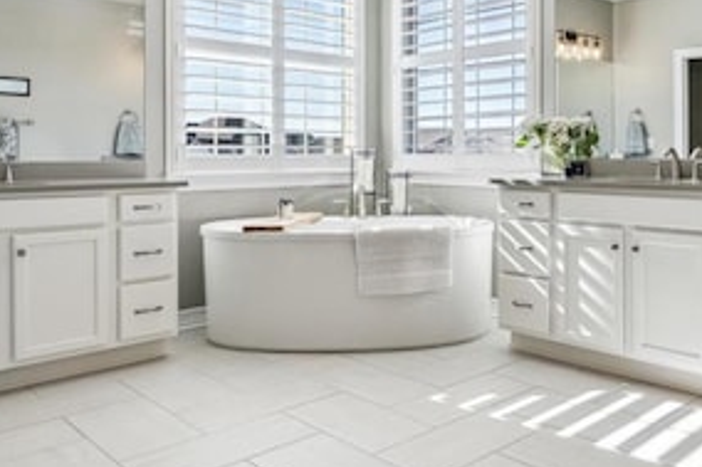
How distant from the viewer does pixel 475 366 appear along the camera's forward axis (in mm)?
3445

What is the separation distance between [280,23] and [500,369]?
2.73 meters

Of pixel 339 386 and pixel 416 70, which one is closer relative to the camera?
pixel 339 386

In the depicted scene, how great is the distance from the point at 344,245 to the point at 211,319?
0.89m

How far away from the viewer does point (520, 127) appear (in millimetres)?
4134

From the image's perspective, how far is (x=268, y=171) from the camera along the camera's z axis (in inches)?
187

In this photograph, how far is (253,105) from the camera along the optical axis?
467 cm

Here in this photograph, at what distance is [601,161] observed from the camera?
12.1 ft

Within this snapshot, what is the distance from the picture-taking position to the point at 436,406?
2956 mm

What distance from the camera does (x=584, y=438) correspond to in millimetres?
2542

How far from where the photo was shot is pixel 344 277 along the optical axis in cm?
379

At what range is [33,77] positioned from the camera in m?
3.90

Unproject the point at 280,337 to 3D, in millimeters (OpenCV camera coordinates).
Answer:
(-325, 529, 3905)

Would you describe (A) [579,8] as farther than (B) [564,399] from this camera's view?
Yes

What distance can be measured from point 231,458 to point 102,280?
4.66 feet

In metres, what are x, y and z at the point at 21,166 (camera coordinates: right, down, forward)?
(-1.59, -0.36, 3.93)

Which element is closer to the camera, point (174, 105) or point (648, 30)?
point (648, 30)

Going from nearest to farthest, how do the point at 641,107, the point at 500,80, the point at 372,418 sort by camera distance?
the point at 372,418 < the point at 641,107 < the point at 500,80

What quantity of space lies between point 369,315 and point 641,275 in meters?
1.45

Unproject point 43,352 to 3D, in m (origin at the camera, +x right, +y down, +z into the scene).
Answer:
(-1.31, 0.50, 3.59)

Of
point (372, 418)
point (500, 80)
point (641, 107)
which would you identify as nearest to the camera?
point (372, 418)

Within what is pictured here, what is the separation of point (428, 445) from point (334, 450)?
330 millimetres

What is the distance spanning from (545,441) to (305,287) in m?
1.67
